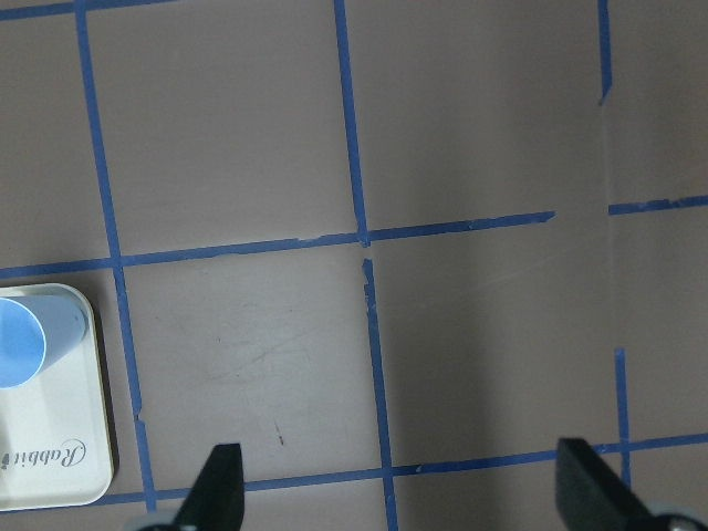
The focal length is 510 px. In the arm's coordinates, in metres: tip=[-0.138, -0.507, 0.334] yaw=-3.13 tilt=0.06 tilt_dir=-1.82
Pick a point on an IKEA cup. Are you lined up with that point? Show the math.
IKEA cup: at (42, 326)
Going straight down, the gripper lands at: (367, 308)
Offset right in the image ≈ -0.268 m
Offset up in the image ≈ 0.001 m
Image right, in the arm's axes = (cos(yaw), sin(yaw)) = (cos(-3.13), sin(-3.13)) = (-1.000, -0.012)
Image up, in the arm's axes = (-sin(yaw), cos(yaw)) = (0.012, -1.000)
Move = offset right × image right + offset up × image up = -0.268 × (-1.000, -0.012) + 0.001 × (0.012, -1.000) = (0.268, 0.002) m
Target = tip + move = (-0.138, -0.507) + (0.268, 0.002) = (0.130, -0.505) m
Distance to move = √(0.268² + 0.002²) = 0.268 m
Lined up (within 0.02 m)? 0.268 ≥ 0.02, so no
